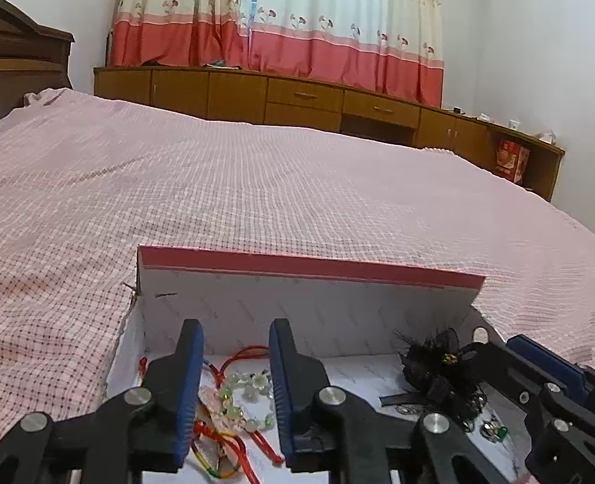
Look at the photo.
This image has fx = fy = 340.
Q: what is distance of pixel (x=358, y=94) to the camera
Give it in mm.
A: It's 2173 mm away.
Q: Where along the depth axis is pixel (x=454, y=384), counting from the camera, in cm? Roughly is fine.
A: Roughly 21 cm from the viewpoint.
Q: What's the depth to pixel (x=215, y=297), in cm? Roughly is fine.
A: 22 cm, roughly.
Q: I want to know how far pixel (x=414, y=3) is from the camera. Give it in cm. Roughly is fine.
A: Estimated at 219 cm.
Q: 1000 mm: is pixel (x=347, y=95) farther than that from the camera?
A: Yep
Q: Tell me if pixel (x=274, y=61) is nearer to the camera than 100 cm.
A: Nope
